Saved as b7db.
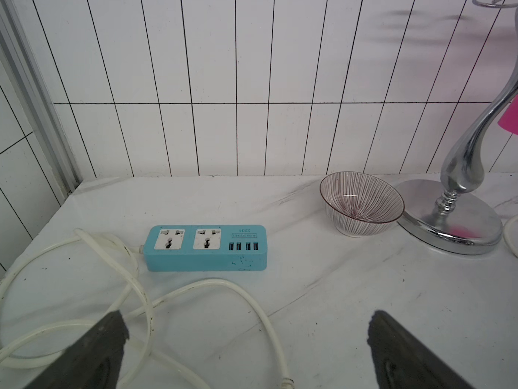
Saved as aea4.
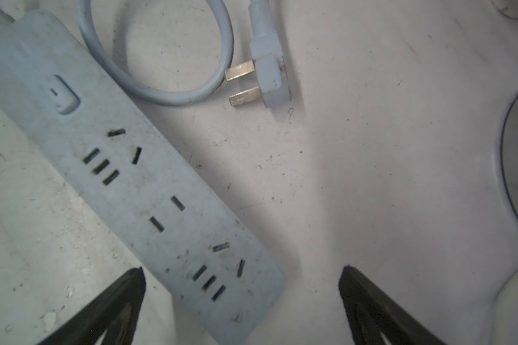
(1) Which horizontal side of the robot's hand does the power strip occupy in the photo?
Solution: left
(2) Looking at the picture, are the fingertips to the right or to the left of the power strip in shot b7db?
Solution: right
